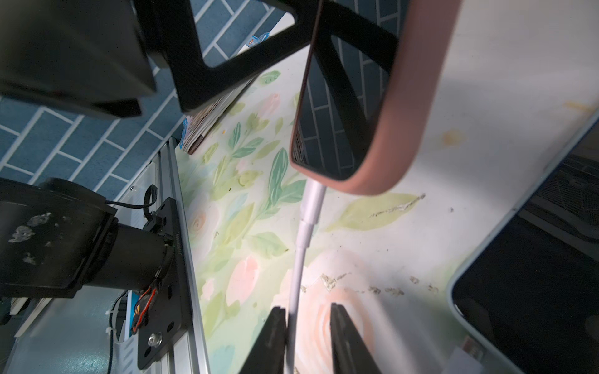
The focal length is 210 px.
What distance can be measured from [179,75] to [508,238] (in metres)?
0.15

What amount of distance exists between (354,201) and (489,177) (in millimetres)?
79

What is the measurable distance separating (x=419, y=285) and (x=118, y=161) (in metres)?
0.57

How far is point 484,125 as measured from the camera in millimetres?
133

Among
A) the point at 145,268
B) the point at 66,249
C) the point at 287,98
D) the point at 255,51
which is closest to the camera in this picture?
the point at 255,51

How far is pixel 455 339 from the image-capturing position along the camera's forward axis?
0.333 ft

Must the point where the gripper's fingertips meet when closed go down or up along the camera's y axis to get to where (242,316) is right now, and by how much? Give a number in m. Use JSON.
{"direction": "down", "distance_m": 0.044}

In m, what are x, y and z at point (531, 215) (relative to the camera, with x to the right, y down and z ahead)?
(0.106, 0.009, 0.097)

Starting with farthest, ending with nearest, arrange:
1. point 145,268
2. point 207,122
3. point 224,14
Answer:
1. point 224,14
2. point 207,122
3. point 145,268

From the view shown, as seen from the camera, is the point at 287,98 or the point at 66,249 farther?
the point at 287,98

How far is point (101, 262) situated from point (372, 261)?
24.6 cm

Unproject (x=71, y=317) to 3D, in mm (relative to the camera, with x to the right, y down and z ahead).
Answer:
(-399, 199, 363)

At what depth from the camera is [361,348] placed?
0.222 feet

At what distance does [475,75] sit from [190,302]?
0.31m

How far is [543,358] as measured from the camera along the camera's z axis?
8.1 centimetres

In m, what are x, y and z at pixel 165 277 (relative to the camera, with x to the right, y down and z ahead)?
(-0.155, 0.088, 0.238)

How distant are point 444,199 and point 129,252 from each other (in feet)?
0.93

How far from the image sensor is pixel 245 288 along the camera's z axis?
0.18 metres

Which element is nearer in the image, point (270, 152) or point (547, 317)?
point (547, 317)

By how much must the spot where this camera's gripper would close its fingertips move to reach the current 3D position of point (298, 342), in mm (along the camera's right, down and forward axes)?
(-3, 42, 46)

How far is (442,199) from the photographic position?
12.8cm

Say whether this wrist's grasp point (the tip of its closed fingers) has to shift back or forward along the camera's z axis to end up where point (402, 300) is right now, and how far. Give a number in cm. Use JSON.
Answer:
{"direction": "forward", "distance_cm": 2.4}

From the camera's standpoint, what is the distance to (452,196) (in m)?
0.13

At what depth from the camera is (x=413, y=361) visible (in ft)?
0.35

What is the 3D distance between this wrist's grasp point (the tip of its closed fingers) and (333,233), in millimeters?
71

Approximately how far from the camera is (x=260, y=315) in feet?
0.54

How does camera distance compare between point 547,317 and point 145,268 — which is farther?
point 145,268
